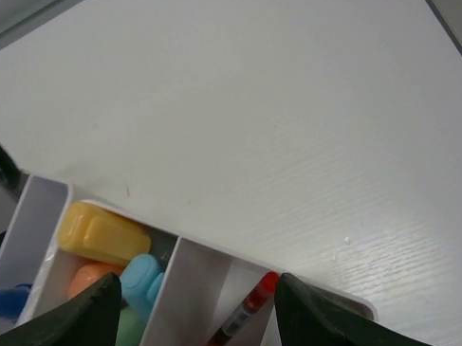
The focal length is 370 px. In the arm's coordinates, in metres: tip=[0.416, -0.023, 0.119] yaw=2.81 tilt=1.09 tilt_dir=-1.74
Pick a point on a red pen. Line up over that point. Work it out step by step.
Red pen: at (265, 290)
Going straight down, the gripper lands at: (253, 294)
Error right in the picture ≈ 0.019 m
Error up in the picture ≈ -0.001 m
Picture right, in the arm's axes = (cos(yaw), sin(yaw)) = (cos(2.81), sin(2.81)) = (-0.946, 0.326)
Picture up, in the arm's axes = (-sin(yaw), cos(yaw)) = (-0.326, -0.946)
Move = error right × picture right + error up × picture up = 0.019 × (-0.946, 0.326) + (-0.001) × (-0.326, -0.946) = (-0.018, 0.007) m
Goal = tip + move = (0.416, -0.023) + (-0.018, 0.007) = (0.398, -0.016) m
Distance to move = √((-0.018)² + 0.007²) = 0.019 m
Lined up already (within 0.02 m)? 0.019 < 0.02, so yes
